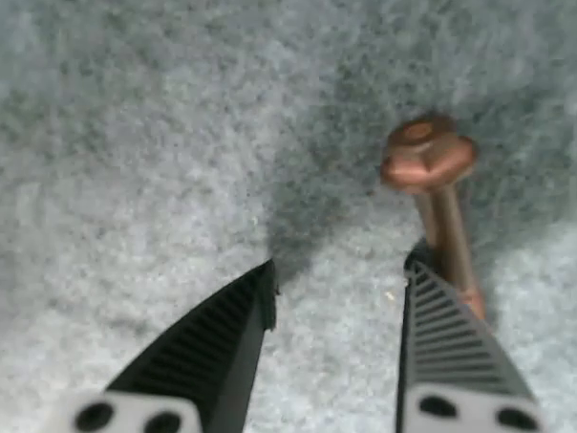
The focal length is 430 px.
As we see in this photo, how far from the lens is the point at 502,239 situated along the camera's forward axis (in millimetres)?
108

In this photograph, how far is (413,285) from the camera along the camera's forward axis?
0.107 metres

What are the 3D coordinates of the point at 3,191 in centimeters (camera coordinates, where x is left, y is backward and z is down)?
(7.3, -11.1, -0.6)

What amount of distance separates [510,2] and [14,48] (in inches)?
4.12

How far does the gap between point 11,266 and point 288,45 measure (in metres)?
0.097

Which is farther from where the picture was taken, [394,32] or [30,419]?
[30,419]

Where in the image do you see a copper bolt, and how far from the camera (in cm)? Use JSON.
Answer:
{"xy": [432, 175], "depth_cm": 9.3}

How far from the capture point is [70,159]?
105mm

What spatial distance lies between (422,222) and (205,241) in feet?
0.182

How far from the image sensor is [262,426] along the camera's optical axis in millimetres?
144

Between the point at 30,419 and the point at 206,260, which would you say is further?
the point at 30,419

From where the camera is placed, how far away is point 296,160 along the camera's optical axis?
10.2cm

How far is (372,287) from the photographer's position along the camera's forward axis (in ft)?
0.383

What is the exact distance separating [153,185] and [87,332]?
0.055 metres

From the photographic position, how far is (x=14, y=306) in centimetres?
12.8

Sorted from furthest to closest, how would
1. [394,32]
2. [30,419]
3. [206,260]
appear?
[30,419]
[206,260]
[394,32]

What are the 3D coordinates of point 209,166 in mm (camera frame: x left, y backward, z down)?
(19, -103, -12)

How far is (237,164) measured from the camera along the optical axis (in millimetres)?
103
